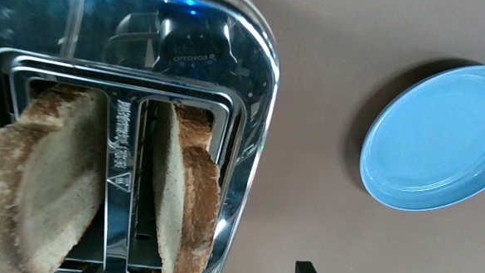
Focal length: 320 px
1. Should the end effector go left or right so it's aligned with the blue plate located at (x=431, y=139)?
right
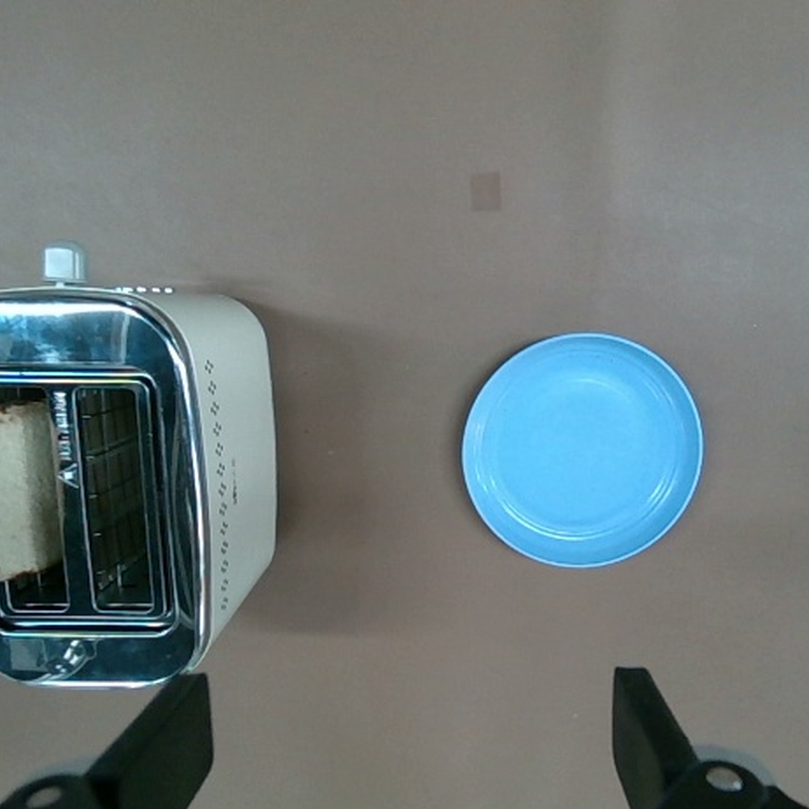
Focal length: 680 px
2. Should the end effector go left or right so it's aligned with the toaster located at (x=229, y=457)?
left
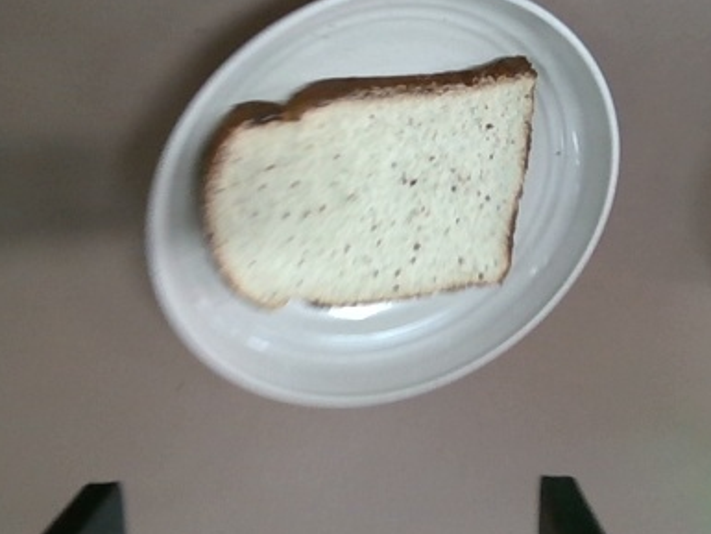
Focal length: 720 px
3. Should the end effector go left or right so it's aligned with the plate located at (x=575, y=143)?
right
